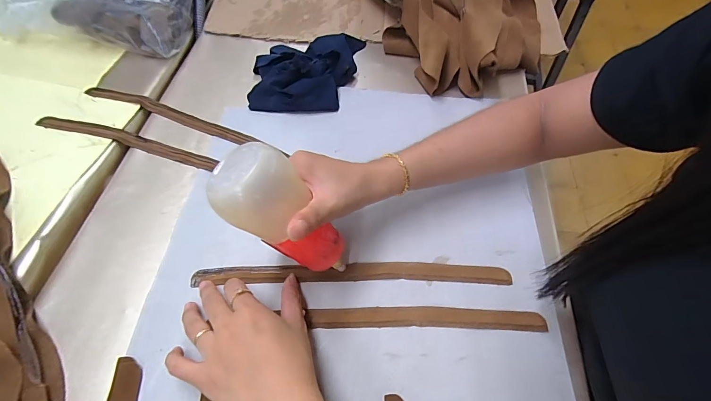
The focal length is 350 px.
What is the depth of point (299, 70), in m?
0.487
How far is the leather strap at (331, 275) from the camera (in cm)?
35.8
